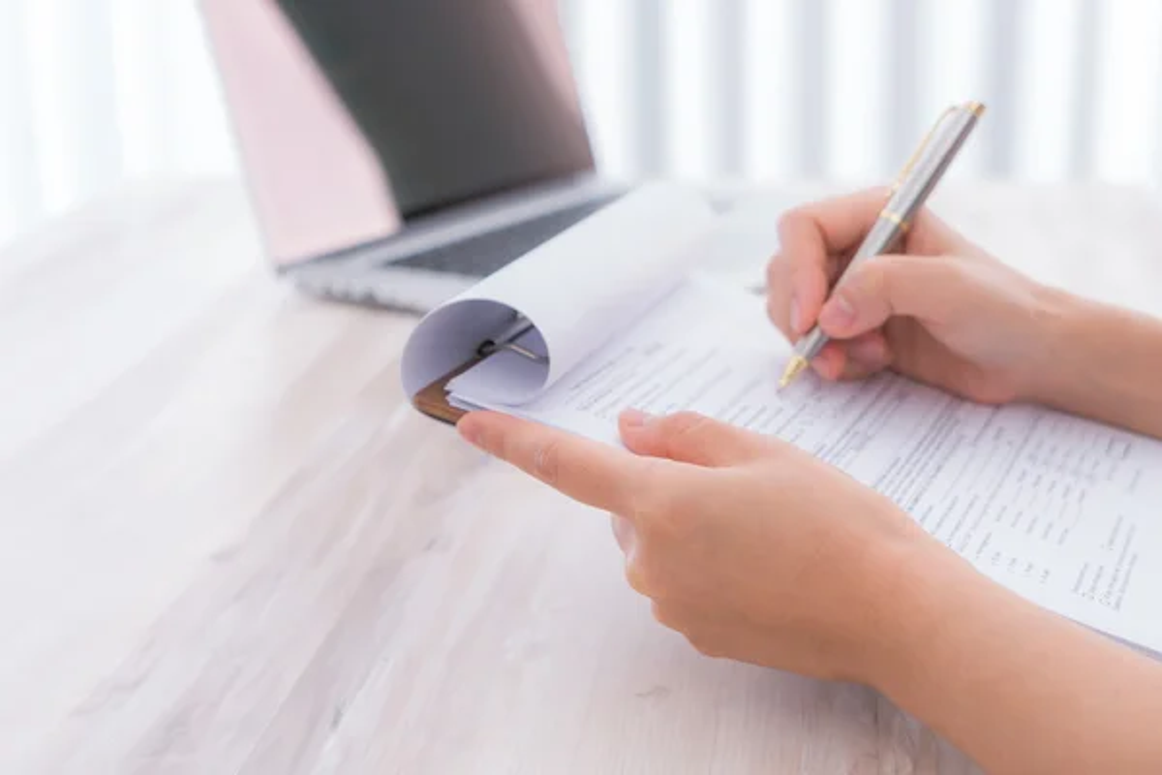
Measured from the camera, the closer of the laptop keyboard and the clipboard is the clipboard.
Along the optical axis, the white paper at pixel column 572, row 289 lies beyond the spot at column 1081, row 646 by 19 centimetres.
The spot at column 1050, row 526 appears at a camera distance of 80 centimetres.
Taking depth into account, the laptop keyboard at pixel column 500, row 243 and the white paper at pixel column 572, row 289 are 31 centimetres apart.
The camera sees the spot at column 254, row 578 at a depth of 82 centimetres.
